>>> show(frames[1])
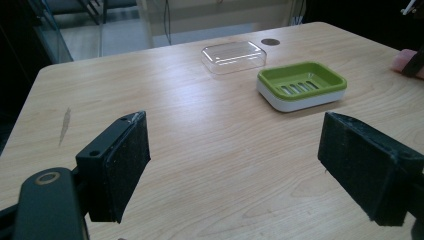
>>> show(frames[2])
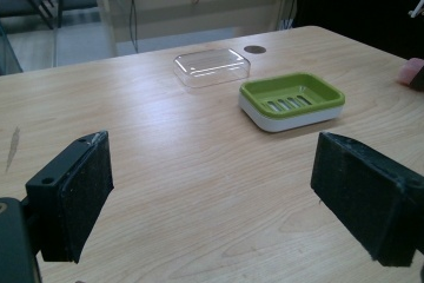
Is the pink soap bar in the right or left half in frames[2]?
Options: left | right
right
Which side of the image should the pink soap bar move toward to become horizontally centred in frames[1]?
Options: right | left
left
